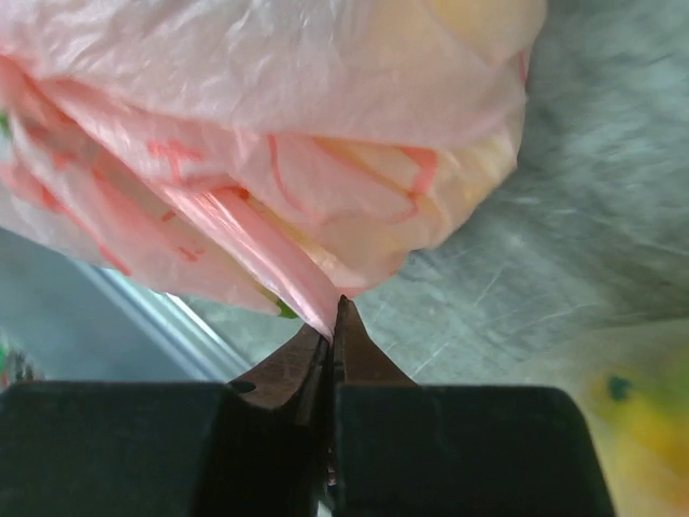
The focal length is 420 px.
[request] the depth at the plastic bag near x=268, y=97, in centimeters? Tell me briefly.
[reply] The range from the camera to the plastic bag near x=268, y=97 is 11.6 centimeters.
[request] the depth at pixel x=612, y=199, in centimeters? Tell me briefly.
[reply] The range from the camera to pixel x=612, y=199 is 17.1 centimeters.
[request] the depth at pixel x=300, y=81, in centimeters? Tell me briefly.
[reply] The range from the camera to pixel x=300, y=81 is 11.5 centimeters.
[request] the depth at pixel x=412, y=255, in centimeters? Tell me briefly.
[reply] The range from the camera to pixel x=412, y=255 is 23.1 centimeters.
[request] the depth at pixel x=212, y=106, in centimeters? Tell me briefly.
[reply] The range from the camera to pixel x=212, y=106 is 11.7 centimeters.
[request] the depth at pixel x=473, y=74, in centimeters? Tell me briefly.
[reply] The range from the camera to pixel x=473, y=74 is 12.5 centimeters.
